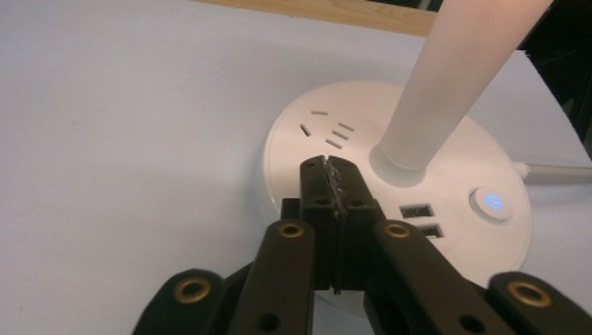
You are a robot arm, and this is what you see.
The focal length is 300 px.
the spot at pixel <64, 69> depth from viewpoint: 0.188 m
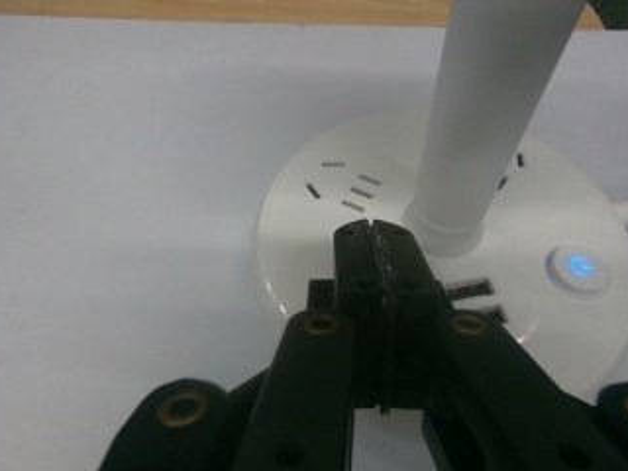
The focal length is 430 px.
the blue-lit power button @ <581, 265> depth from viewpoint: 0.122 m
